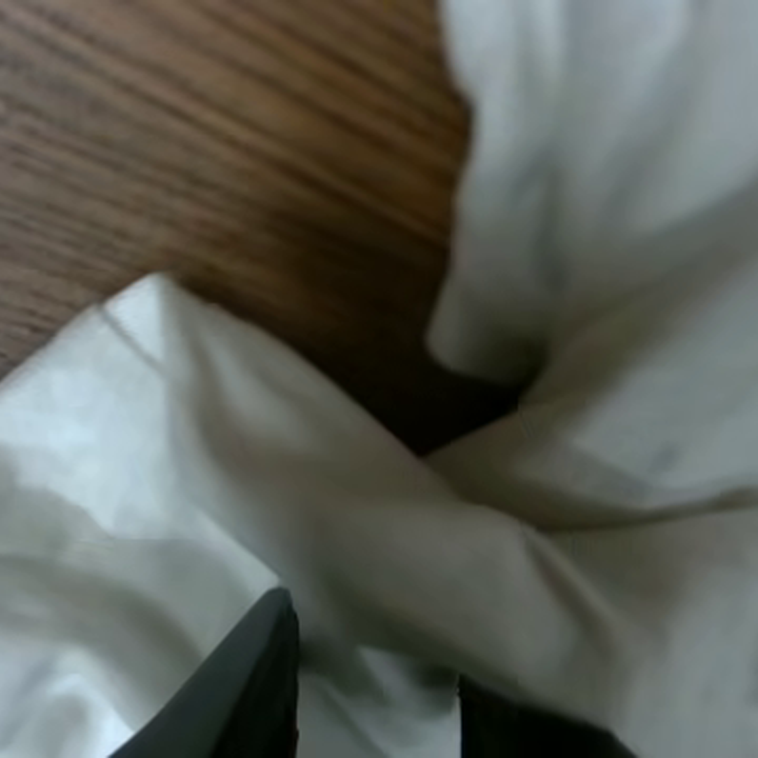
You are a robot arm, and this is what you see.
[request] How far ahead of the fingertips is the white fabric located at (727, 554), measured along the gripper's pointing direction in inches?
[reply] 0.7 in
[request] From the wrist camera, does the white fabric show up left or right of the gripper?
[reply] right
